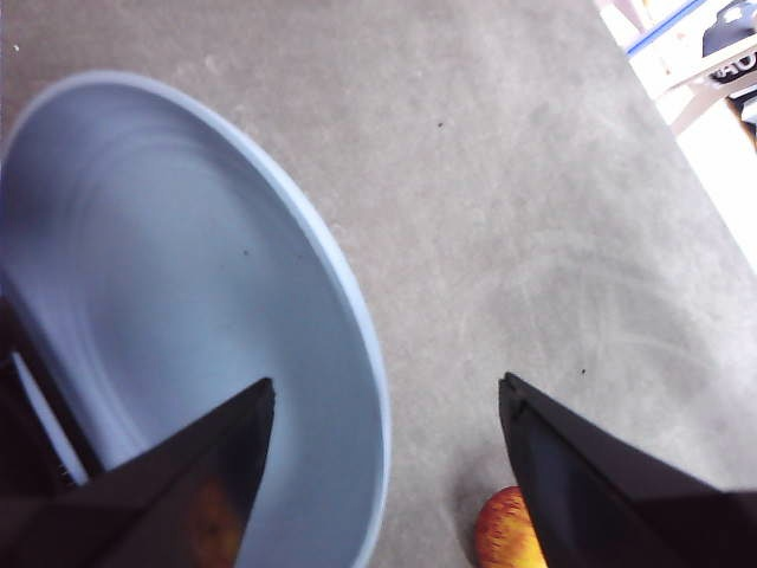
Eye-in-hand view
Input: Please tell me how far I should go up or down in the end effector's frame to center on the apple near 505,537. Tell me briefly.
Output: Shift 19.2 centimetres down to line up.
Input: What's the along-axis gap between the gripper tips and the apple near 505,537? Tell me briefly.
Output: Close to 15.2 centimetres.
Input: does the gripper need to shift right to line up with the apple near 505,537
Output: yes
